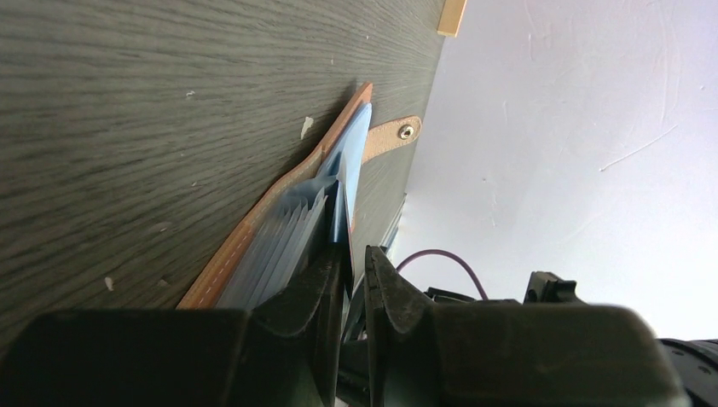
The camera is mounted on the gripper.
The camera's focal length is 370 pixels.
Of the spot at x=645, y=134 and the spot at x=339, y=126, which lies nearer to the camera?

spot at x=339, y=126

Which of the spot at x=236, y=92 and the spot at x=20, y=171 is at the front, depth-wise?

spot at x=20, y=171

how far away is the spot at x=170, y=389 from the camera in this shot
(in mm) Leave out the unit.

30

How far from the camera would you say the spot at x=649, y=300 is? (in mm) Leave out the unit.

647

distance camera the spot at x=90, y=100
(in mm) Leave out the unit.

51

